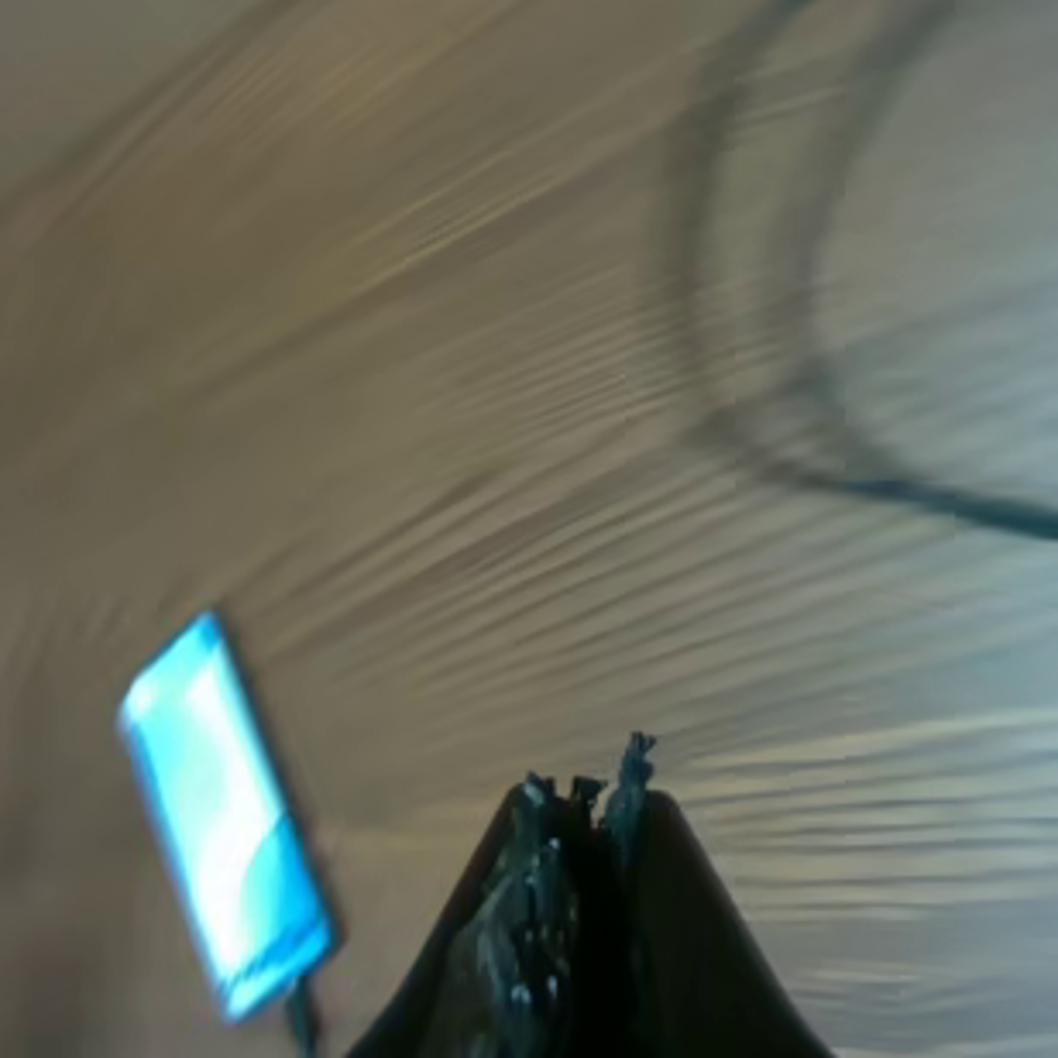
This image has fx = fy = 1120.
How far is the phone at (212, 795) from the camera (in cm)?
49.3
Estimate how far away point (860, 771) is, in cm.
34.0
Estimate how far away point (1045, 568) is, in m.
0.316
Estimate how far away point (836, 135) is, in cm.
36.5
